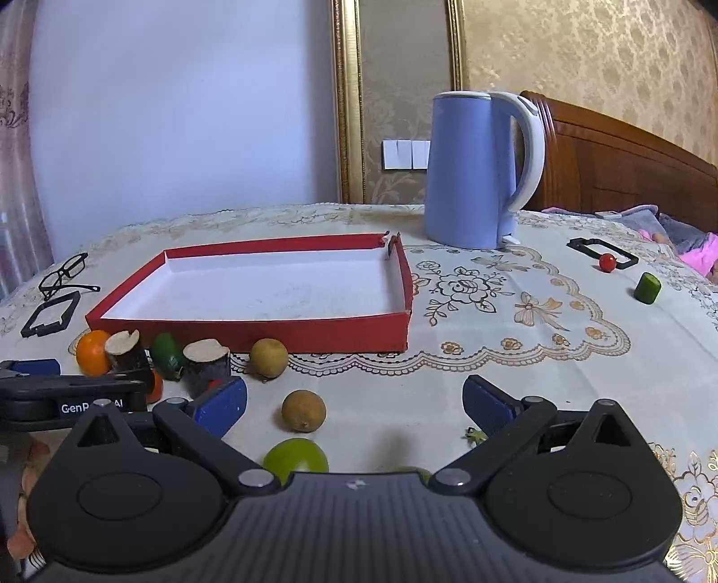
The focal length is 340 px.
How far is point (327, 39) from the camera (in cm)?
80.1
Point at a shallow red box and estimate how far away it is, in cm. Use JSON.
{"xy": [327, 292], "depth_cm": 34.6}
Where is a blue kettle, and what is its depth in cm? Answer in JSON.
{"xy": [472, 201], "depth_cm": 43.0}
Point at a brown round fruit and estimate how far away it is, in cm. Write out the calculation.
Position in the image: (303, 407)
Opposite edges: (281, 411), (326, 411)
Span in the image = 326 − 281 = 45 px
Physical span ≈ 2.6 cm
Distance = focal length × physical span ÷ span in the image = 340 × 2.6 ÷ 45 = 19.6 cm
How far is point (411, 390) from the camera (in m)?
0.220
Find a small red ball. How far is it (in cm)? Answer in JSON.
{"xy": [606, 262], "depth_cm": 37.1}
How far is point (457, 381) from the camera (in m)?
0.223
